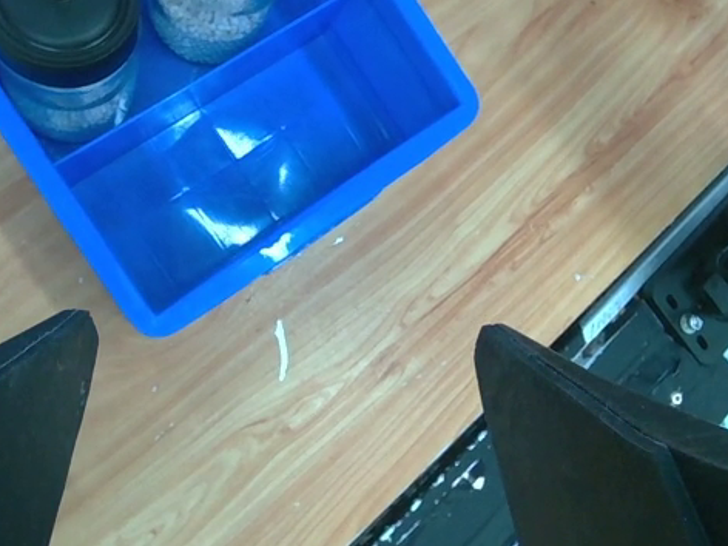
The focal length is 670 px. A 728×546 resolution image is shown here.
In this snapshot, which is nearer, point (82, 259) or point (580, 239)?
point (82, 259)

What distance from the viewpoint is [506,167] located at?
17.25 inches

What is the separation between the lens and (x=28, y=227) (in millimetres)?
331

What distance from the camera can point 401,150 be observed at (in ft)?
1.04

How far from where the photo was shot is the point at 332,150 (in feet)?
1.29

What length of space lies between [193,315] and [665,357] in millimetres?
332

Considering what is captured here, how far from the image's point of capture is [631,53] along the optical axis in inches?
18.96

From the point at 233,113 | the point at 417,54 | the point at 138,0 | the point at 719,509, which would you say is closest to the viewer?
the point at 719,509

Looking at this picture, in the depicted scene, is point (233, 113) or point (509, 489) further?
point (233, 113)

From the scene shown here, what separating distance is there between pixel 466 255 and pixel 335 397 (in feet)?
0.39

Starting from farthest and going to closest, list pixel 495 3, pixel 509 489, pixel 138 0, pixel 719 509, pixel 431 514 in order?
pixel 495 3 > pixel 431 514 > pixel 138 0 > pixel 509 489 > pixel 719 509

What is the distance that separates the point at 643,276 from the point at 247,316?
272 millimetres

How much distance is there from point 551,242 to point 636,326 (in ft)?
0.27

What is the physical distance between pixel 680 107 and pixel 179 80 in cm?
35.1

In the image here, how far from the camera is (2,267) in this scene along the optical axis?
0.33 m

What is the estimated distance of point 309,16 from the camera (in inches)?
13.06

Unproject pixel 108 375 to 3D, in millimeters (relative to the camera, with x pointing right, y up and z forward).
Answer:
(-136, -54, 341)

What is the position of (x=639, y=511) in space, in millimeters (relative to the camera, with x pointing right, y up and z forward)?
(33, -29, 86)

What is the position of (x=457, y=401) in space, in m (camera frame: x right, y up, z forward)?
(0.054, -0.077, 0.413)

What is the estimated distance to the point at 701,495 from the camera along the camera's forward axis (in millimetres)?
74

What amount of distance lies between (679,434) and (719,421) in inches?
17.37

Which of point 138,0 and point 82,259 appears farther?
point 82,259

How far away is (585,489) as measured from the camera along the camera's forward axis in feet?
0.33
